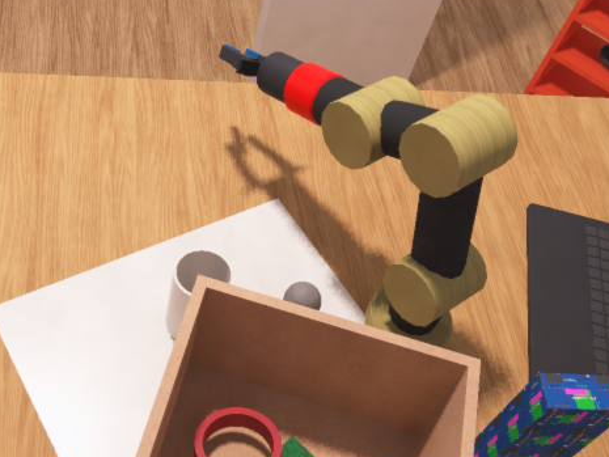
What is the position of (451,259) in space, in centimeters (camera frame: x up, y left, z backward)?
(-3.5, -15.9, -93.0)

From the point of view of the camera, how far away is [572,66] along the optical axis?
2.404 metres

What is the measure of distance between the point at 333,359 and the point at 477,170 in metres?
0.248

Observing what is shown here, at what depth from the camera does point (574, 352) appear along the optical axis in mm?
1098

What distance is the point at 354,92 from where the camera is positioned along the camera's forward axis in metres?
0.945

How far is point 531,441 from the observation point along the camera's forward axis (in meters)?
0.895

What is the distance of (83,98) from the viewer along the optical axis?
47.07 inches

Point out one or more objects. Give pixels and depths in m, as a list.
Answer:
- box (548, 424): 0.862 m

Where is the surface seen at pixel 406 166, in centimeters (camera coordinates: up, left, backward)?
(6.4, -10.5, -87.7)

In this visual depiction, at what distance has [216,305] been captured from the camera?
0.865 meters

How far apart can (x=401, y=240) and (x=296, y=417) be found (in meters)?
0.319

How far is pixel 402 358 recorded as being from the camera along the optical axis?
0.870 metres

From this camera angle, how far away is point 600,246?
1220 mm
